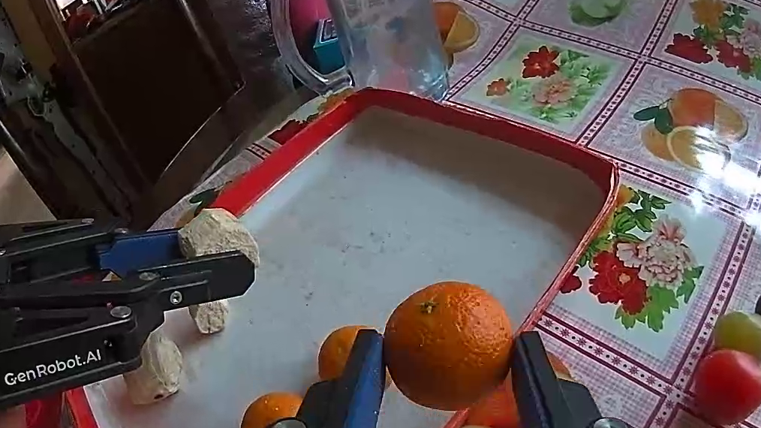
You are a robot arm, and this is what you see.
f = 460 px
Question: If you covered the right half of this photo with your hand, would most of the beige chunk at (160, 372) still be visible?
Answer: yes

Question: Would the orange at (447, 342) need a longer hook than the beige chunk to pull it in to the camera?
Answer: no

Question: If the red tomato at (731, 380) tows the beige chunk behind it, which way is the pair heading in the image, left or right?
Answer: right

Question: Reading this photo right to left, which comes first, the orange at (447, 342) or the red tomato at (731, 380)?
Answer: the red tomato

